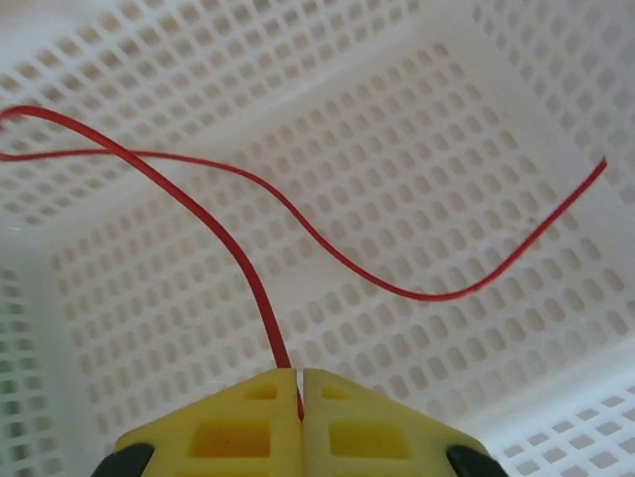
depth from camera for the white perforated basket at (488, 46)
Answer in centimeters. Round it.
24 centimetres from the camera.

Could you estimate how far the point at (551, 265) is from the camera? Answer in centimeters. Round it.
Depth: 21 centimetres.

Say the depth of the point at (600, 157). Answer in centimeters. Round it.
Depth: 20 centimetres.

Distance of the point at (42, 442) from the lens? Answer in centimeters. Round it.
Depth: 22 centimetres.

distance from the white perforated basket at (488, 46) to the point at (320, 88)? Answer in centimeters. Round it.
Roughly 9 centimetres in a straight line.

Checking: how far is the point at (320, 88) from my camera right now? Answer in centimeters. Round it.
26 centimetres, roughly.

